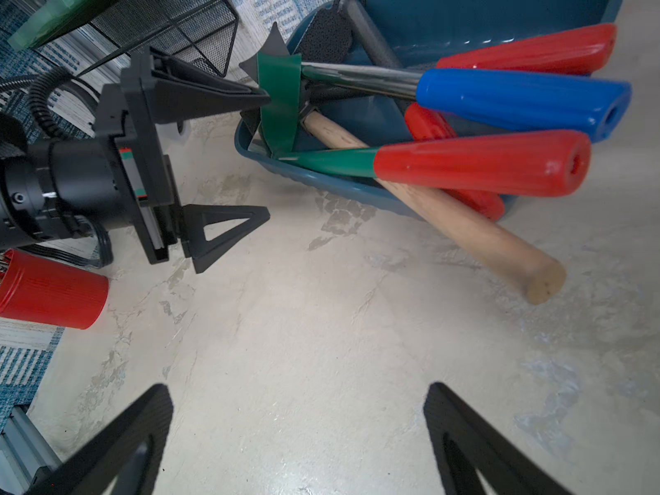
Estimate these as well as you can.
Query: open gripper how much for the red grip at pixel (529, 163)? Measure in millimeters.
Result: 26 millimeters
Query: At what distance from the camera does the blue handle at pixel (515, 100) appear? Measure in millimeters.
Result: 150 millimeters
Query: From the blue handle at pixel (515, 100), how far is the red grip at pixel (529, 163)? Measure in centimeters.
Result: 5.6 centimeters
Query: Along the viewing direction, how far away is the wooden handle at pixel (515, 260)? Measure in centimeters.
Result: 13.5 centimeters
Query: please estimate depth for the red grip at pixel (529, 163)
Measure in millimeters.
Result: 118 millimeters
